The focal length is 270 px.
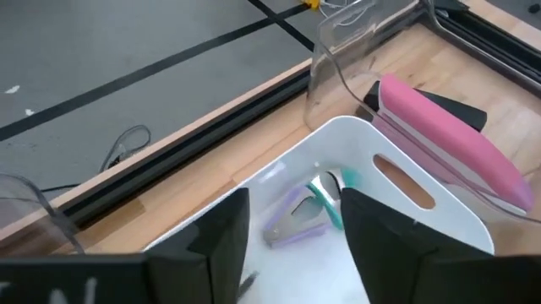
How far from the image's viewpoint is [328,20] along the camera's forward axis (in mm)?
240

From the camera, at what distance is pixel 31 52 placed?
4.633 ft

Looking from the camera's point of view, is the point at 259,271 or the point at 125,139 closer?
the point at 259,271

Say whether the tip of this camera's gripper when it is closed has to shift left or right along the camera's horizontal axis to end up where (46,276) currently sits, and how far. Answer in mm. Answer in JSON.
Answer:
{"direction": "left", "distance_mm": 39}

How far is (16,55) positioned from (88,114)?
55.9 cm

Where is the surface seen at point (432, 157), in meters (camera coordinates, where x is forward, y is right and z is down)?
(0.259, 0.152, 0.003)

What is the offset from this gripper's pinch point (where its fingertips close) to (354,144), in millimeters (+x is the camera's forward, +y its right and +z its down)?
(125, 60, -27)

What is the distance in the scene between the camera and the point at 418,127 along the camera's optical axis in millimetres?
244

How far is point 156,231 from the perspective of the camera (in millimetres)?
228

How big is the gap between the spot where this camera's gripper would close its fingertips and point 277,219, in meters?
0.132

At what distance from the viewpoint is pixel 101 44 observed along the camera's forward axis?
151.1cm

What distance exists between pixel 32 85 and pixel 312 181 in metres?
1.649

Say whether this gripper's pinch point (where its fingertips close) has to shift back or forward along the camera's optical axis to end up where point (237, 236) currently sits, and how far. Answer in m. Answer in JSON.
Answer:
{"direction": "back", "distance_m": 0.029}

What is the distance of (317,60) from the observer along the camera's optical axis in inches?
10.00

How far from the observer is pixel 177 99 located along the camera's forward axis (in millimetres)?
1398

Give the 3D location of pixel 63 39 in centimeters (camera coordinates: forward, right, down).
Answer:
(148.9, -114.9, -63.5)

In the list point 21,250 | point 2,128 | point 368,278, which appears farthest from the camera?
point 2,128

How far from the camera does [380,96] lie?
246 mm

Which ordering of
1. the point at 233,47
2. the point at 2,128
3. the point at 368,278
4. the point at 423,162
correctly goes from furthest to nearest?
the point at 233,47
the point at 2,128
the point at 423,162
the point at 368,278

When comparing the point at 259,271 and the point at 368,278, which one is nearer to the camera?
the point at 368,278

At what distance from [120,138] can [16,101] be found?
0.523 meters

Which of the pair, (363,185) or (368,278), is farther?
(363,185)

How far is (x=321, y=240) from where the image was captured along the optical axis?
0.783 feet

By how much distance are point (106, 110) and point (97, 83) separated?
189 millimetres

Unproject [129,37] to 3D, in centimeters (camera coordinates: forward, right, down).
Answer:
(157.1, -82.8, -67.9)

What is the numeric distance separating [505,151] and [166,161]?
1.258ft

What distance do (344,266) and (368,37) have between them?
0.248 meters
